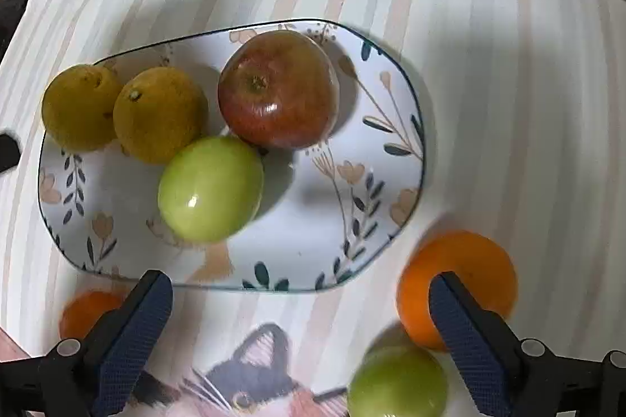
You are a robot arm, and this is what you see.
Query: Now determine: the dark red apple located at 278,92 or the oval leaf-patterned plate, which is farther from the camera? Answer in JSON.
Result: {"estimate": "oval leaf-patterned plate"}
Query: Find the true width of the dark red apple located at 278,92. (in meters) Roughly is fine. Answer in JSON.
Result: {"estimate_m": 0.06}
